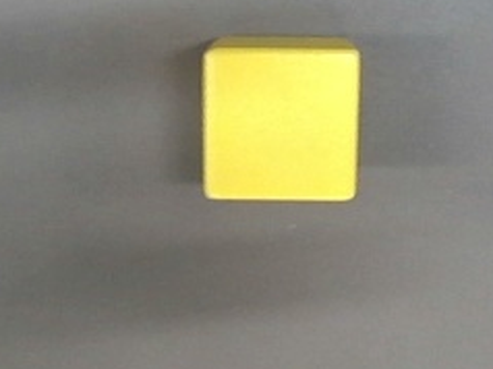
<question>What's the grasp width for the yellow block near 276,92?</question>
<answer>The span of the yellow block near 276,92 from edge to edge is 1.9 inches.</answer>
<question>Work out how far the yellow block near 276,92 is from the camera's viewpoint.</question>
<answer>The yellow block near 276,92 lies at roughly 10.1 inches from the camera.</answer>
